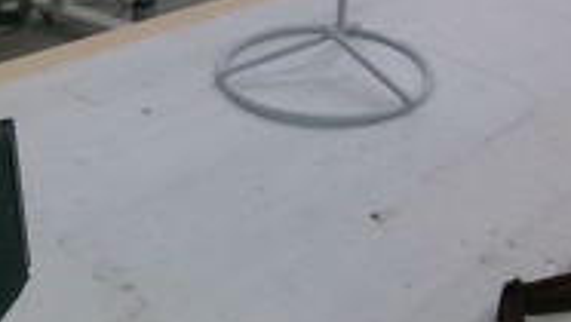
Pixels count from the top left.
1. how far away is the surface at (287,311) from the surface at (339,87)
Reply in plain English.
The estimated distance from the surface at (287,311) to the surface at (339,87) is 18.9 centimeters.
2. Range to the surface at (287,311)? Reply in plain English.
The surface at (287,311) lies at roughly 26.1 centimeters from the camera.
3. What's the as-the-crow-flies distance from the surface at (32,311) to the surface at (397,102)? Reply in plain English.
The vector from the surface at (32,311) to the surface at (397,102) has a length of 23.8 centimeters.
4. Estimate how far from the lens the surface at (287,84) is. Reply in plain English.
The surface at (287,84) is at a depth of 41.8 centimeters.
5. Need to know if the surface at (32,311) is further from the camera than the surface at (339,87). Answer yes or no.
no
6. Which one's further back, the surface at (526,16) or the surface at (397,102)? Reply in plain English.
Looking at the surface at (526,16) and the surface at (397,102), the one further back is the surface at (526,16).
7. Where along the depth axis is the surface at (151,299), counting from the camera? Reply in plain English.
Seen from the camera, the surface at (151,299) lies at a depth of 26.5 centimeters.
